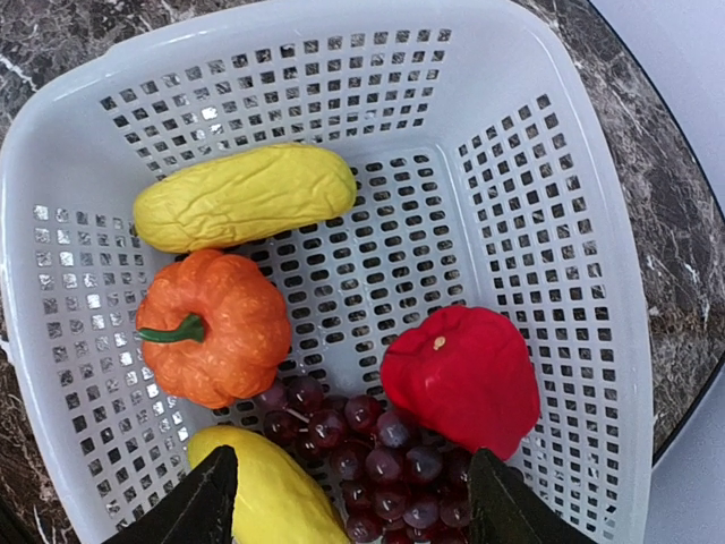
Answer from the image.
I need the white basket at (x=454, y=104) at the orange pumpkin. Do I move it left or right in the picture?
left

Up or down: where is the red pepper in the image relative to the white basket at (x=454, y=104)?
down

The orange pumpkin is where the red pepper has to end up. Which way does it move, left or right?
left

Up or down in the image: which way must the orange pumpkin move to reach the white basket at (x=454, y=104)?
up

